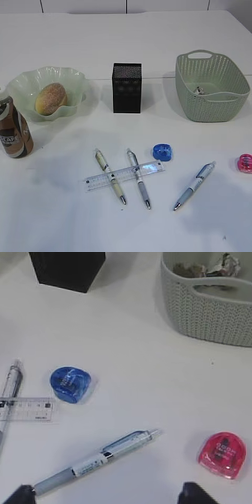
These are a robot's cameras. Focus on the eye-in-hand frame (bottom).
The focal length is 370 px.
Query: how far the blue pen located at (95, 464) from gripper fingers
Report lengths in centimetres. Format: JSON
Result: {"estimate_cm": 23.0}
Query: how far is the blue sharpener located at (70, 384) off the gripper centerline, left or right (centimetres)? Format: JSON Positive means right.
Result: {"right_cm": -3.1}
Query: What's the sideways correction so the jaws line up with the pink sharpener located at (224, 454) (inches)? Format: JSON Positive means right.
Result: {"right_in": 4.4}
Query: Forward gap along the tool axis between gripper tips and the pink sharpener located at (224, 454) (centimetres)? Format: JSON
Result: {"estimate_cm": 18.6}
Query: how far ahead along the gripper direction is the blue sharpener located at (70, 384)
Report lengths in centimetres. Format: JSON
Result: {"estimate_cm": 26.9}
